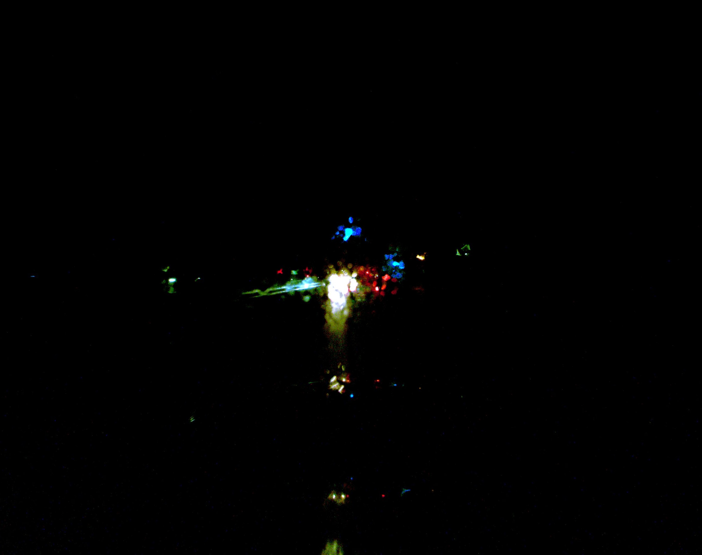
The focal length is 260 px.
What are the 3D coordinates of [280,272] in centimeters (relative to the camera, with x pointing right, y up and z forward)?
(-1331, 59, 4623)

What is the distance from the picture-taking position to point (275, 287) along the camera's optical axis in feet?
151

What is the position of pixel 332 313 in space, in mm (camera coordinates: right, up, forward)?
(-978, -1552, 10852)

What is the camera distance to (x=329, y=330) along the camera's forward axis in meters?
7.56

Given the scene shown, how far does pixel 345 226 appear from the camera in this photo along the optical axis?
22.9 meters

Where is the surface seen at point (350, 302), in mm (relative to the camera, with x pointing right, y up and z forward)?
(-287, -1274, 12649)

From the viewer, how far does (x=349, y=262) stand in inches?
500

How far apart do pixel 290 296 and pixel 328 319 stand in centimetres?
3875

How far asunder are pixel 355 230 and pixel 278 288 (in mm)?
27373

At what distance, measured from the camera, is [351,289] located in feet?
41.4

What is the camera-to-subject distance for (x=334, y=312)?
11.1 metres

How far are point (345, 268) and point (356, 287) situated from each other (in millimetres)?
1045

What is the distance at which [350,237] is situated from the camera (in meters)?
22.9

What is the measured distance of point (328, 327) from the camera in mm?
7987

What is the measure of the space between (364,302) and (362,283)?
2.96 feet

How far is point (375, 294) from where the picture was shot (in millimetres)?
12558
